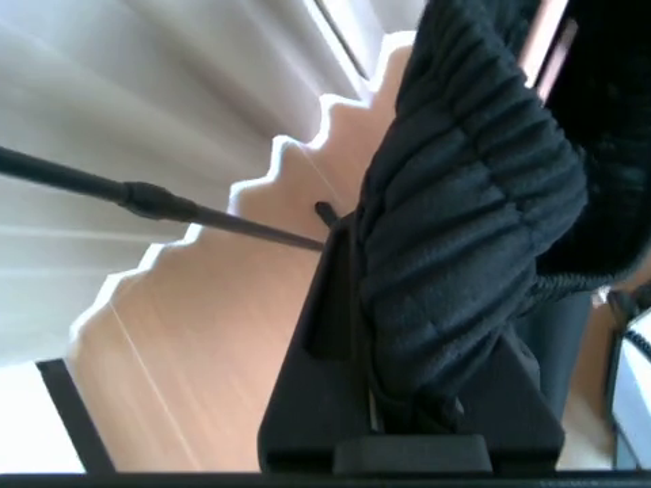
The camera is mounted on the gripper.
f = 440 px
> Tell me if the spot at pixel (231,423) is nearer to the camera than 0.8 metres.
No
> Is the camera more than 0.7 metres away from the spot at pixel (195,316)?
Yes
> Q: distance between the spot at pixel (583,411) and the spot at pixel (186,289)? (in m)
1.16
> I want to know how far the spot at pixel (265,130) is from the spot at pixel (231,423). (in m)
0.86
> Tell me the distance from the viewpoint to the spot at pixel (265,130). (in m)
1.18
> Give the depth of the spot at pixel (206,362) relative to the camera. (in m)
1.38
> Compare the depth of the spot at pixel (186,289) and the spot at pixel (375,64). Which is farther?
spot at pixel (186,289)
> Estimate depth: the spot at pixel (583,411). (in m)
0.96
